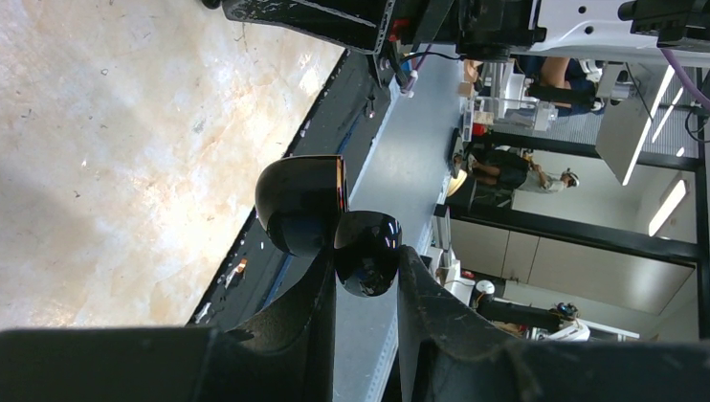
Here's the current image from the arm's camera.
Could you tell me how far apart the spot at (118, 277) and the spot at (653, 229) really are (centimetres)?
477.2 centimetres
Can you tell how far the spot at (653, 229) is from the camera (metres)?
3.889 metres
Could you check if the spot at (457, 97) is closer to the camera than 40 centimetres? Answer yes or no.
no
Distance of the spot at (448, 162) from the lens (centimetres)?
89.3 centimetres
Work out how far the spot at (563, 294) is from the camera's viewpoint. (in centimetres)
406.8 centimetres
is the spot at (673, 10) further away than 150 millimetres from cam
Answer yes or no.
yes
